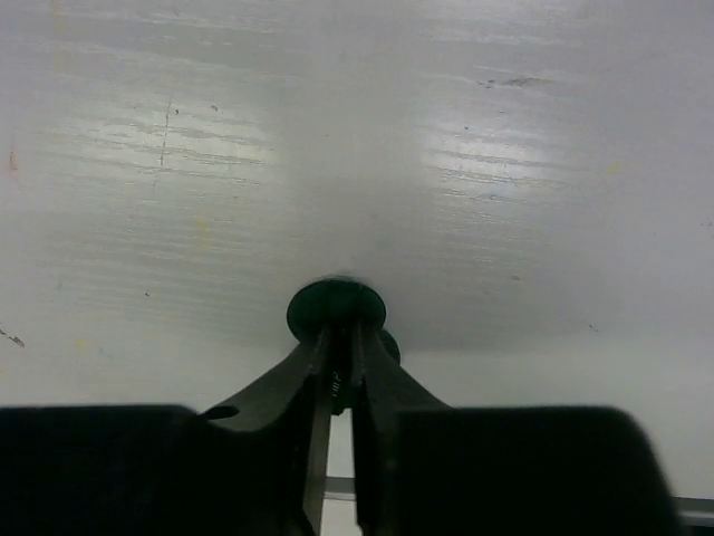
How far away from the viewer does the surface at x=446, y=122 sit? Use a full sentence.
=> The camera sees the surface at x=446, y=122 at a depth of 0.118 m.
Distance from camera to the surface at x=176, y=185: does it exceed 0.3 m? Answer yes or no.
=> no
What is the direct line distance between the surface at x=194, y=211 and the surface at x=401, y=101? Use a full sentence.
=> The segment joining the surface at x=194, y=211 and the surface at x=401, y=101 has a length of 0.068 m.
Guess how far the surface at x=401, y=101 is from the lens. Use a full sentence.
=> In camera coordinates, the surface at x=401, y=101 has a depth of 0.116 m.
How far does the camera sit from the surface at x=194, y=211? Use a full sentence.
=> The camera is separated from the surface at x=194, y=211 by 0.132 m.
